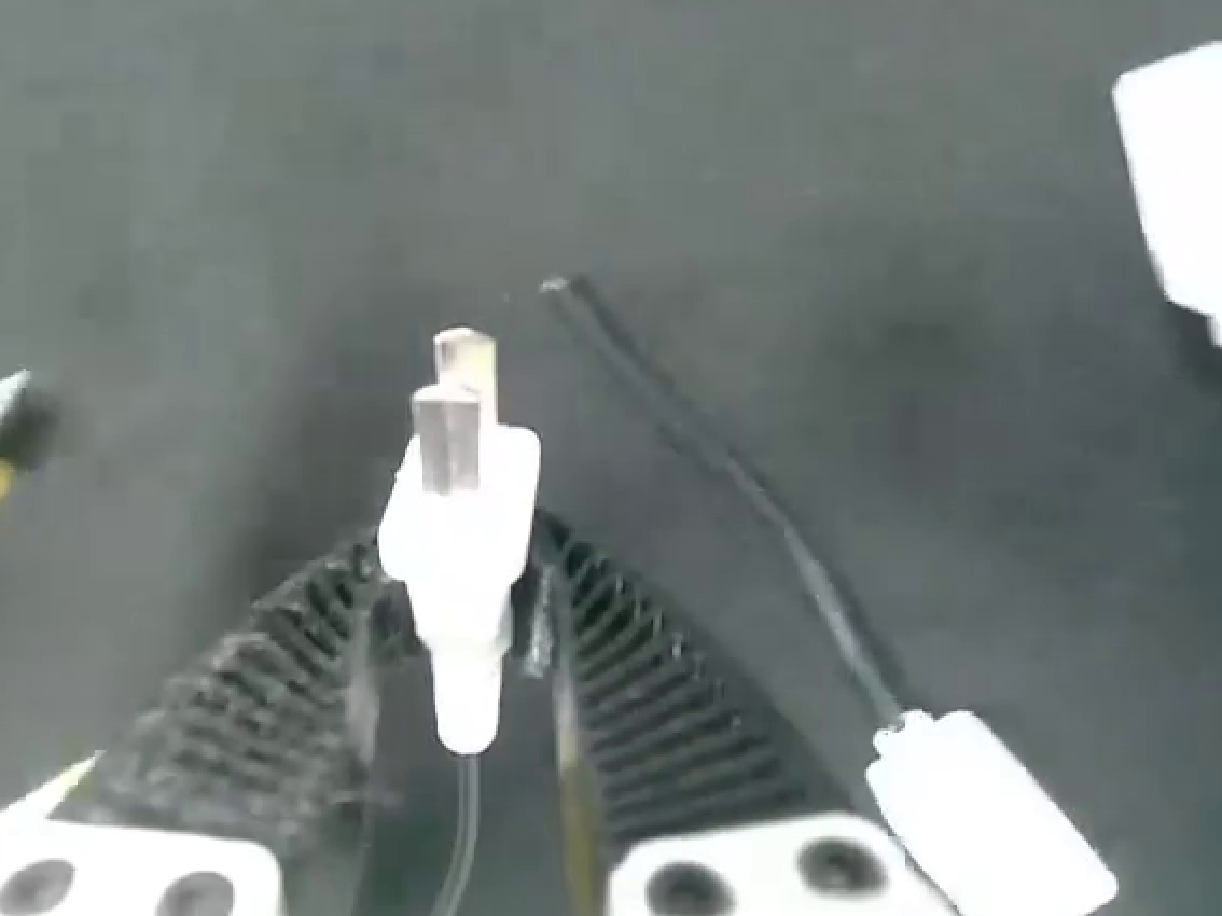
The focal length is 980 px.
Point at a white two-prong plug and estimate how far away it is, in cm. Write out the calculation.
Pixel: (462, 490)
Edges: (383, 527), (527, 552)
Size in pixels = sqrt((527 - 383)^2 + (552 - 527)^2) = 146 px
Physical size ≈ 1.7 cm
Depth = focal length * physical size / size in pixels = 980 * 1.7 / 146 = 11.4 cm
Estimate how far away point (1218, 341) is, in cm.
20.3
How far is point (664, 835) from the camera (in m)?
0.08
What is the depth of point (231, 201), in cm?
21.9
